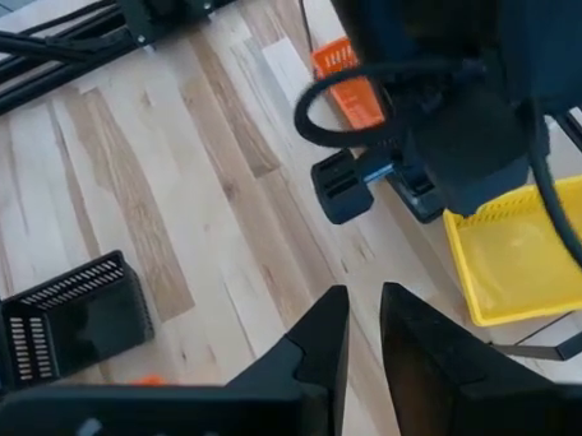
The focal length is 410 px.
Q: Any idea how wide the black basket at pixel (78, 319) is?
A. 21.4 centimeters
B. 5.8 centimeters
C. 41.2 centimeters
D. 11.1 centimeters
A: D. 11.1 centimeters
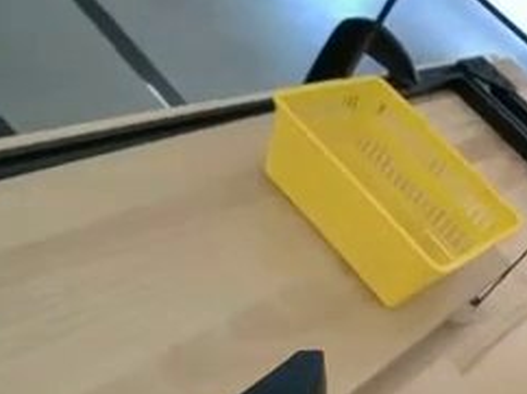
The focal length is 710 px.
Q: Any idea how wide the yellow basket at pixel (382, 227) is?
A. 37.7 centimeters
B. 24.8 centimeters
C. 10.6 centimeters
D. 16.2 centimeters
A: D. 16.2 centimeters
